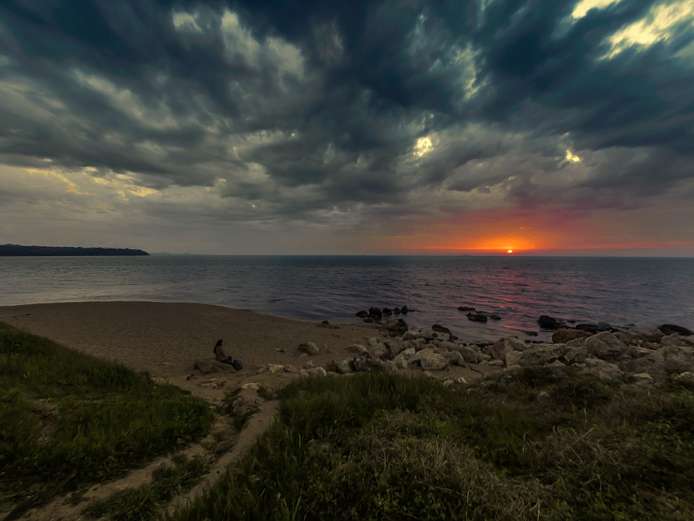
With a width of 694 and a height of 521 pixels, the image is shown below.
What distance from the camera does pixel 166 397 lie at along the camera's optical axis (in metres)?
7.45

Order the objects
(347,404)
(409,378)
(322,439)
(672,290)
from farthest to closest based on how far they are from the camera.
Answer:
(672,290) → (409,378) → (347,404) → (322,439)

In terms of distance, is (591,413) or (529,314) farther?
(529,314)

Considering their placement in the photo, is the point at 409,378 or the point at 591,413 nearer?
the point at 591,413

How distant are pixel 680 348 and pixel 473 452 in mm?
20707

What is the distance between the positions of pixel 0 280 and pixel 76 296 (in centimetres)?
3259

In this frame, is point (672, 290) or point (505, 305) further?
point (672, 290)

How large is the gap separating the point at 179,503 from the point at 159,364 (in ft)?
43.8

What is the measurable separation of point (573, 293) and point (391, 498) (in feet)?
193

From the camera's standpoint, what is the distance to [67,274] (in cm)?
6846

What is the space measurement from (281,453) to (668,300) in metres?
59.0

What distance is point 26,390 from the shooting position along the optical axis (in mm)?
6165

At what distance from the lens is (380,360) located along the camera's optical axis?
1495 centimetres

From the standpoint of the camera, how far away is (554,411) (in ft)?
21.2

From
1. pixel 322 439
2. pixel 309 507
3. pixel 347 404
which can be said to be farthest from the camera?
pixel 347 404

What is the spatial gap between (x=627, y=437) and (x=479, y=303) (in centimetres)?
3900

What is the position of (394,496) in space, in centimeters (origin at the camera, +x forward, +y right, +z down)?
(335, 55, 274)

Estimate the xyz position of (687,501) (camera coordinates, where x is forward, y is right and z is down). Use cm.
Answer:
(336, 386, 275)

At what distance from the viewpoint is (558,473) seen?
155 inches

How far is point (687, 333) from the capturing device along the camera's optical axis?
82.6 ft

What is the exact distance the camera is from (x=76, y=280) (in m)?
55.5

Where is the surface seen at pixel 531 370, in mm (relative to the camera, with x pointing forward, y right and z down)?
(8753, 5534, 3346)

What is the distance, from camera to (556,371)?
8345 millimetres
